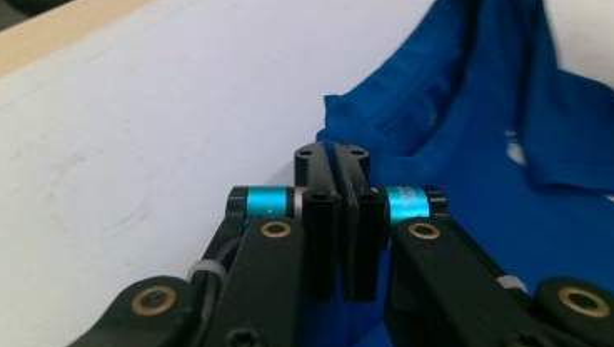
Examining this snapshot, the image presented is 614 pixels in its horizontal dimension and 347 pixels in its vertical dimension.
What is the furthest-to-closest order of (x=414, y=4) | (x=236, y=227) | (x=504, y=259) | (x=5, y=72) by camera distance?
(x=414, y=4)
(x=5, y=72)
(x=504, y=259)
(x=236, y=227)

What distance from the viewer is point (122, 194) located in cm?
18.6

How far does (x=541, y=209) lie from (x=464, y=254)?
15.9 cm

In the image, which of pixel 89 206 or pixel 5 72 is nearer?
pixel 89 206

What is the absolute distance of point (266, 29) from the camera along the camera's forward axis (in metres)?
0.27

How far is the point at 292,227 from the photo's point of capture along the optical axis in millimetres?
75

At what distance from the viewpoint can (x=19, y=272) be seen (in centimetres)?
16.1

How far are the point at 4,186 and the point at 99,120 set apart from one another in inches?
2.32

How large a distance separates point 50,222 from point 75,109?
0.08 meters

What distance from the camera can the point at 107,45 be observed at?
9.90 inches

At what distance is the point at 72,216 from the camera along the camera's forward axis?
0.583 ft

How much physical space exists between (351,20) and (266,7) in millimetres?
69

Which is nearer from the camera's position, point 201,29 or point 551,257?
point 551,257

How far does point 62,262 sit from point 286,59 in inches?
7.15

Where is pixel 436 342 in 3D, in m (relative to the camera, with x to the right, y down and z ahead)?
(0.021, 0.027, 0.059)

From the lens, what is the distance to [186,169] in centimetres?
19.8

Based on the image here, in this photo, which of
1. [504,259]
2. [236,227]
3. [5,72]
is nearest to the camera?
[236,227]

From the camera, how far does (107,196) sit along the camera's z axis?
18.5 cm

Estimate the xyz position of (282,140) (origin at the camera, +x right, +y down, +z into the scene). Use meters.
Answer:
(-0.014, -0.019, 0.213)

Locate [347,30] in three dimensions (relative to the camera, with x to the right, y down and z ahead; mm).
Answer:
(31, -110, 279)

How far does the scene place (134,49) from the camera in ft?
0.82

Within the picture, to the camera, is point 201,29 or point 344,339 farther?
point 201,29

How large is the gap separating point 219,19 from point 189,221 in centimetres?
17.3
